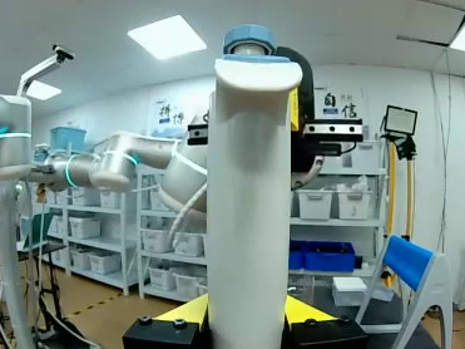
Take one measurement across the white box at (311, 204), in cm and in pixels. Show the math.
Physical size ≈ 25.1 cm
Edge pixels: (298, 204), (330, 204)
Apparent size = 330 - 298 = 32 px
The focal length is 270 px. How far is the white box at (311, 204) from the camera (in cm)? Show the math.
Distance from the camera = focal length · physical size / apparent size = 270 · 25.1 / 32 = 211.8 cm
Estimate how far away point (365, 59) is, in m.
2.374
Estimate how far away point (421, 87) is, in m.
2.307
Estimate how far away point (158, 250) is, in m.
2.509
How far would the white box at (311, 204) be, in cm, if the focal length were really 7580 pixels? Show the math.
Distance from the camera = focal length · physical size / apparent size = 7580 · 25.1 / 32 = 5945.6 cm
